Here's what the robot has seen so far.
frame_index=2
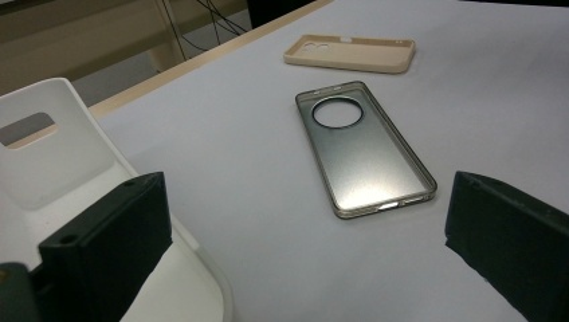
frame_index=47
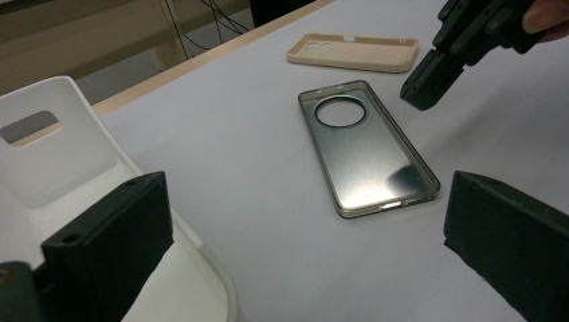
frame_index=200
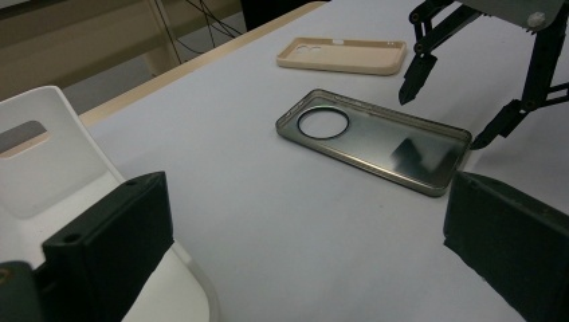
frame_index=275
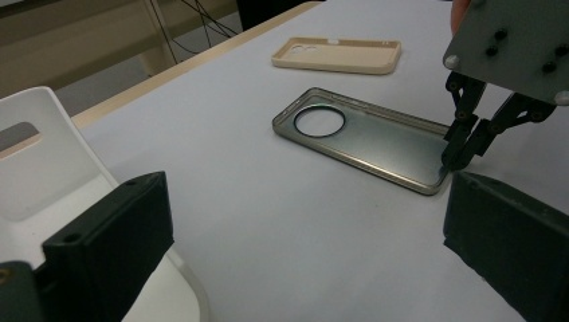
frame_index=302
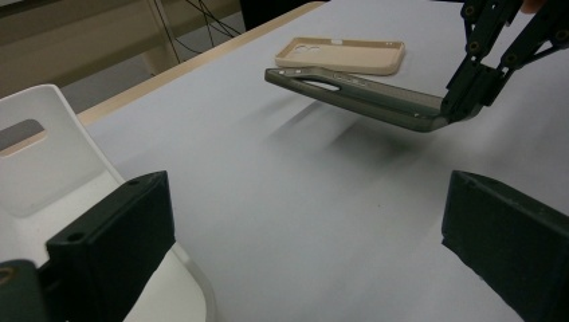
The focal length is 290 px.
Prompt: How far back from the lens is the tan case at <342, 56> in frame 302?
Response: Approximately 40.9 centimetres.

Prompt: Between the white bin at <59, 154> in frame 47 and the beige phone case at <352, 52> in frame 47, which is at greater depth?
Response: The beige phone case.

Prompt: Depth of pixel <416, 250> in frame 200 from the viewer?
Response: Approximately 19.3 centimetres.

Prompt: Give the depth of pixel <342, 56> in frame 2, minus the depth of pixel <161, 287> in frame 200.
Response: 20.4 centimetres.

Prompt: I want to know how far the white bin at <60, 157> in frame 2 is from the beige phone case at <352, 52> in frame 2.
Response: Approximately 36.4 centimetres.

